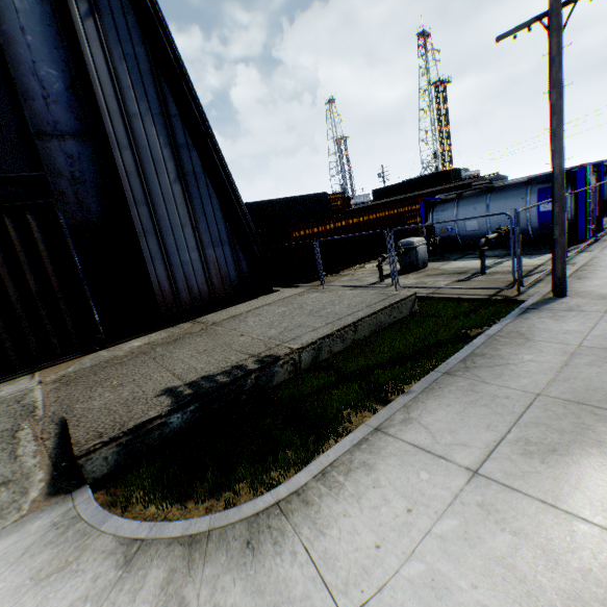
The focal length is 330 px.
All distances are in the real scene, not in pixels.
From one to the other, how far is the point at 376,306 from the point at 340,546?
6180 millimetres

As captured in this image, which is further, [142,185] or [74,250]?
[142,185]

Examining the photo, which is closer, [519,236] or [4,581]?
[4,581]

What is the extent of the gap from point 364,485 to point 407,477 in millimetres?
475

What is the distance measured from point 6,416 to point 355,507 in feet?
22.1

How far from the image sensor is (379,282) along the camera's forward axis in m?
13.9

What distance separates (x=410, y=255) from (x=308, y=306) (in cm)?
686

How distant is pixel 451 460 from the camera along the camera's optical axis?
3798 mm

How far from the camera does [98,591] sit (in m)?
2.99

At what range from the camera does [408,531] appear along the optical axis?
10.0 feet

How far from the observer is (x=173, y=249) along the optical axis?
11193mm

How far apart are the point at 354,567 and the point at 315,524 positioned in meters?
0.57

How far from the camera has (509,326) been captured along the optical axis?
7107 mm

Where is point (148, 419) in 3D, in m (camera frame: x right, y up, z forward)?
(-2.38, -1.77, 4.99)

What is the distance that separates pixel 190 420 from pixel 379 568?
3.65 m

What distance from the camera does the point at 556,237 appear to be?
26.0 ft

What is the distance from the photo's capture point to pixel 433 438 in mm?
4194

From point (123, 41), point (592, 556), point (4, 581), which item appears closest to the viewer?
point (592, 556)

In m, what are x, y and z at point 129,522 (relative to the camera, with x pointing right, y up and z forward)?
(-2.00, -2.51, 3.73)

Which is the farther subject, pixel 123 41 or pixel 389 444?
pixel 123 41

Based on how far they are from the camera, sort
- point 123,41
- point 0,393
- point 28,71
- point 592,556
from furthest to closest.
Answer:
point 123,41 → point 28,71 → point 0,393 → point 592,556

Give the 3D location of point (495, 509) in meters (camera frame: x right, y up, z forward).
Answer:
(1.76, -1.91, 3.13)

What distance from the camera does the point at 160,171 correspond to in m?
10.8
